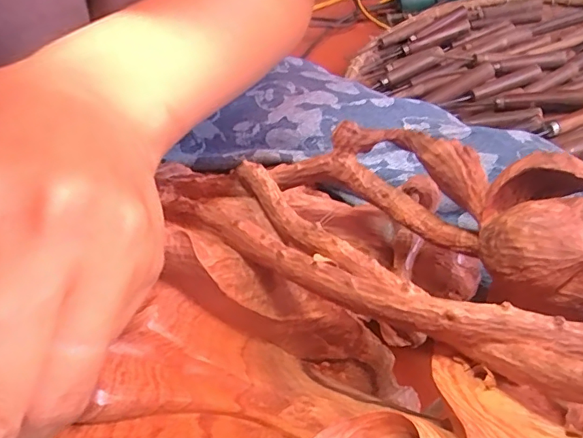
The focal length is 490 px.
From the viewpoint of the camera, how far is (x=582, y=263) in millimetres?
130

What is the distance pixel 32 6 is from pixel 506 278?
19.5cm

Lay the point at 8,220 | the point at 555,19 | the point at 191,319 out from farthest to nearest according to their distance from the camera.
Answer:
the point at 555,19, the point at 191,319, the point at 8,220

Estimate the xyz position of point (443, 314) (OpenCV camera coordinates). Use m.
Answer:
(0.043, 0.027, 0.132)

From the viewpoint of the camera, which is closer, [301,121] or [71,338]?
[71,338]

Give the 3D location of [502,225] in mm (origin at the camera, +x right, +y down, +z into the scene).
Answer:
(67, 2, 145)

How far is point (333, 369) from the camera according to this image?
0.213 metres

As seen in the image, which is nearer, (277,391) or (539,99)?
(277,391)

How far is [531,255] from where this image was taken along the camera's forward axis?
136mm

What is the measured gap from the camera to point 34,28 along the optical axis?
209 mm

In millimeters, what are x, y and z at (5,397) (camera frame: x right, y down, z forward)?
(-57, 37, 115)

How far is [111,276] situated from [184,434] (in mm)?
66

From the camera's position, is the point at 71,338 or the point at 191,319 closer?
the point at 71,338

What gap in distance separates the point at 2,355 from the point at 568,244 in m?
0.142

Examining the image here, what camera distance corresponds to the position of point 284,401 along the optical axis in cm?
17.0

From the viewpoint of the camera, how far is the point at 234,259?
209 mm

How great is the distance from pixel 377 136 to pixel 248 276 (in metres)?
0.079

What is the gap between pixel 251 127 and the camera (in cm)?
33.9

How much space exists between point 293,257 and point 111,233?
0.064 meters

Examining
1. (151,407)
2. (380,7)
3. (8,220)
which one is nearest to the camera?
(8,220)

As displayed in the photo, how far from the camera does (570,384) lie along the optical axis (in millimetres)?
107

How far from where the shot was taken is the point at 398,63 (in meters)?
0.675
